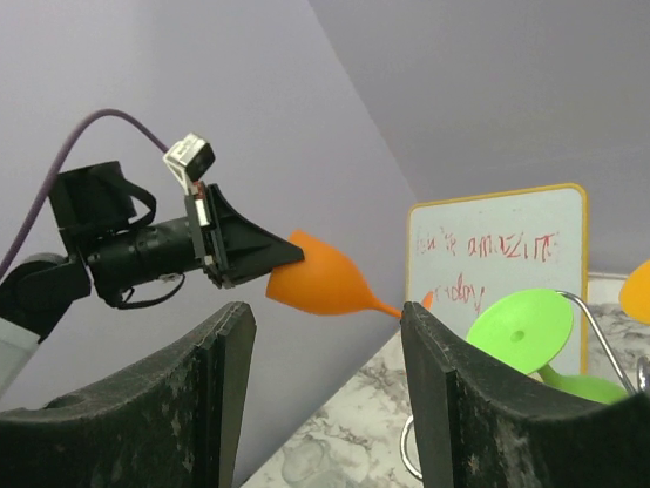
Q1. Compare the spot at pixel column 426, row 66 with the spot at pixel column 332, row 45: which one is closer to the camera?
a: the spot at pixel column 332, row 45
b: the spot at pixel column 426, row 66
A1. b: the spot at pixel column 426, row 66

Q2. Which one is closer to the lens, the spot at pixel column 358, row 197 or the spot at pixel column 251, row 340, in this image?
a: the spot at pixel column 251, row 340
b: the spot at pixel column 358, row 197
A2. a: the spot at pixel column 251, row 340

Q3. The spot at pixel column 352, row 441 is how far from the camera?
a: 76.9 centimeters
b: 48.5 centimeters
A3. a: 76.9 centimeters

